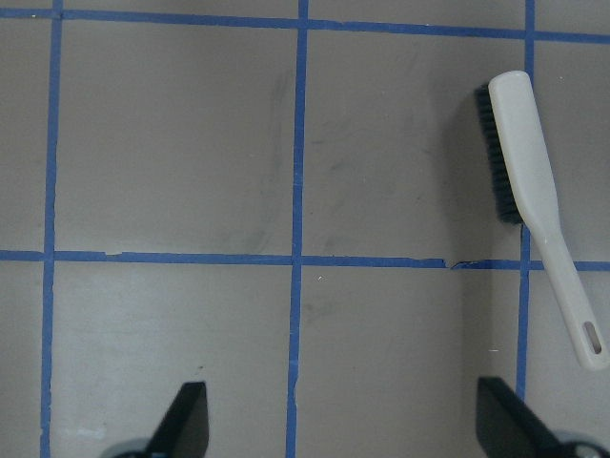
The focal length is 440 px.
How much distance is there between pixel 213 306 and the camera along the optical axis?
44.0 cm

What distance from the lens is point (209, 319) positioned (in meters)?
0.441

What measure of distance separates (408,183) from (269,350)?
0.718 feet

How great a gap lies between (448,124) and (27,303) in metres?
0.454

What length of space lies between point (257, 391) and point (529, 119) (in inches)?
14.47

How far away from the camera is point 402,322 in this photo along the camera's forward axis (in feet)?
1.478

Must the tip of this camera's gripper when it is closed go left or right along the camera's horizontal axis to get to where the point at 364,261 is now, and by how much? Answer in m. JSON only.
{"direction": "right", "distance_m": 0.047}

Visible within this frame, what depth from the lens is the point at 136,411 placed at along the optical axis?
43.9 centimetres

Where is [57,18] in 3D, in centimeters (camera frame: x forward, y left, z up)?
(42.4, 24.0, 20.5)

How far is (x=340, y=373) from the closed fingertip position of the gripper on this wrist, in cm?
30.2

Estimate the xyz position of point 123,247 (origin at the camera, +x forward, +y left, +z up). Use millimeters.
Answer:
(434, 180, -17)

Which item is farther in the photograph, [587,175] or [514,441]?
[587,175]

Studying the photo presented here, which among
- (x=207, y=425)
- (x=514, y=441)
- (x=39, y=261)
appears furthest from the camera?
(x=39, y=261)

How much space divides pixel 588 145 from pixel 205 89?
1.295ft

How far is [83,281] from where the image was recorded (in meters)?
0.433

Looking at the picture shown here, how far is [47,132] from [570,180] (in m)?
0.527

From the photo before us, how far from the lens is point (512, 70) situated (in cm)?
45.0

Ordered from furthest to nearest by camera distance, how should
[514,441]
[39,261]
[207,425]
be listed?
[39,261] → [207,425] → [514,441]

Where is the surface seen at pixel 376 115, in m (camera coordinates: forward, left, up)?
(0.444, -0.071, 0.115)

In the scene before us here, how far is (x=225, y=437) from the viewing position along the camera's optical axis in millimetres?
444

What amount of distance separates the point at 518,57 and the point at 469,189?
14.3 centimetres

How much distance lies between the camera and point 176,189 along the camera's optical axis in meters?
0.435

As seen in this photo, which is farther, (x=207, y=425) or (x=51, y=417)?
(x=51, y=417)

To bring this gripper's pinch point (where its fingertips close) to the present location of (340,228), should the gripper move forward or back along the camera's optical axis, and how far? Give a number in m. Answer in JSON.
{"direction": "forward", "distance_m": 0.285}

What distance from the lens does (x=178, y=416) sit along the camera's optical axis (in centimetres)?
12.2

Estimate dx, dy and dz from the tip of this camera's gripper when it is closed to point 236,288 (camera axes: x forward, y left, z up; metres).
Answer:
(0.281, 0.081, 0.000)
